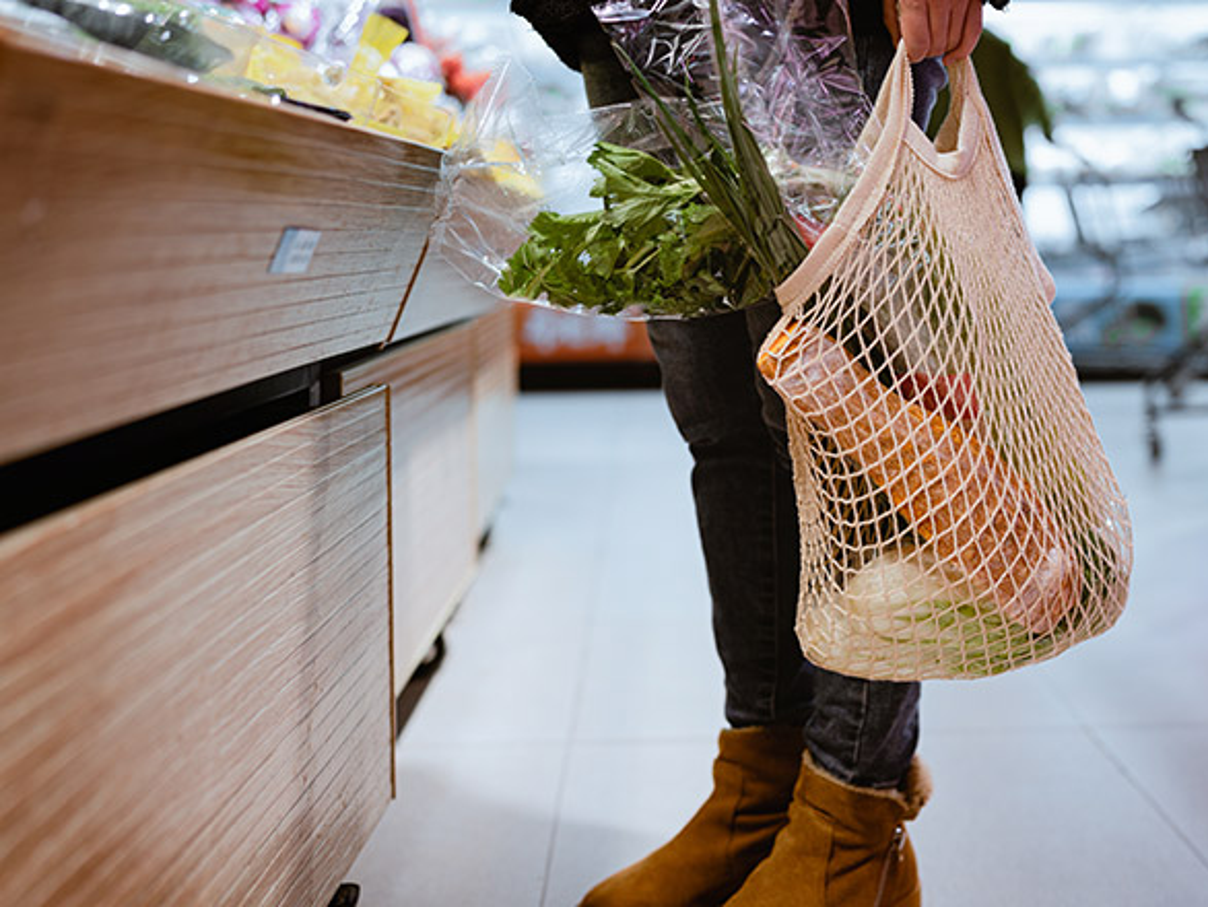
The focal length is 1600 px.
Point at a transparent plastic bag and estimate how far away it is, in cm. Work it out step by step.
Position in the image: (557, 211)
Edges: (454, 149), (763, 293)
Span in pixels = sqrt((763 - 454)^2 + (293 - 149)^2) = 341 px
Physical span: about 27.9 cm
Distance from the camera = focal length * physical span / span in pixels = 1600 * 27.9 / 341 = 130.9 cm
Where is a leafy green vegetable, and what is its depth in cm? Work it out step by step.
Position in the image: (635, 246)
Edges: (522, 244), (749, 254)
Span in pixels = sqrt((749 - 522)^2 + (254 - 244)^2) = 227 px
Physical span: about 18.1 cm
Distance from the camera = focal length * physical span / span in pixels = 1600 * 18.1 / 227 = 127.6 cm
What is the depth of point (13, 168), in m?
0.85
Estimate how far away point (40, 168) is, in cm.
86.7
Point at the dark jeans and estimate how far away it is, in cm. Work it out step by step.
Position in the image: (765, 510)
Edges: (598, 40), (827, 769)
Span in pixels = sqrt((827 - 598)^2 + (769 - 40)^2) = 764 px
Physical span: about 71.7 cm
Distance from the camera = focal length * physical span / span in pixels = 1600 * 71.7 / 764 = 150.2 cm
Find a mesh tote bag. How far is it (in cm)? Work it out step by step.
Position in the image: (943, 423)
Edges: (899, 52), (967, 677)
Span in pixels = sqrt((967 - 899)^2 + (677 - 52)^2) = 629 px
Physical span: about 48.4 cm
Distance from the camera = focal length * physical span / span in pixels = 1600 * 48.4 / 629 = 123.1 cm
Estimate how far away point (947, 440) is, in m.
1.20
